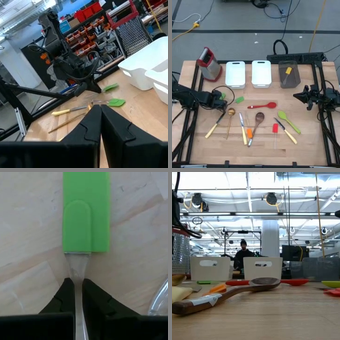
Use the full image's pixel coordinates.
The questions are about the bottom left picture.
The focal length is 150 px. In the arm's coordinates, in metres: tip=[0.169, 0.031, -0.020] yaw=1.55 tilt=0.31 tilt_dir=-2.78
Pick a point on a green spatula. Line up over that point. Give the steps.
Green spatula: pixel (85, 216)
Spot straight below the gripper: (77, 283)
Offset right in the image ≈ 0.005 m
Offset up in the image ≈ 0.046 m
Image right, in the arm's axes = (cos(yaw), sin(yaw)) = (cos(1.55), sin(1.55)) = (0.021, 1.000)
Image up, in the arm's axes = (-sin(yaw), cos(yaw)) = (-1.000, 0.021)
Move = offset right × image right + offset up × image up = 0.005 × (0.021, 1.000) + 0.046 × (-1.000, 0.021) = (-0.046, 0.006) m
New position = tip + move = (0.169, 0.031) + (-0.046, 0.006) = (0.123, 0.037) m
Length of the move = √((-0.046)² + 0.006²) = 0.046 m
Lined up before moving (within 0.02 m)? 0.046 ≥ 0.02, so no
